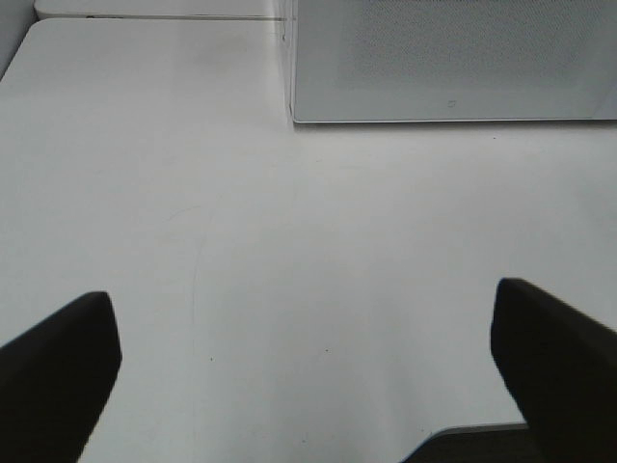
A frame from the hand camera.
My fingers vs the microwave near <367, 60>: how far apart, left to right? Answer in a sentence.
To line the gripper up with the microwave near <367, 60>, it needs to move 6.6 cm right.

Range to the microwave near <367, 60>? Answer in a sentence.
In this image, the depth of the microwave near <367, 60> is roughly 47.4 cm.

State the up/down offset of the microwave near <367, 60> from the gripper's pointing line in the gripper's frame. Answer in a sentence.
In the end effector frame, the vertical misalignment between the approach axis and the microwave near <367, 60> is 4.4 cm up.

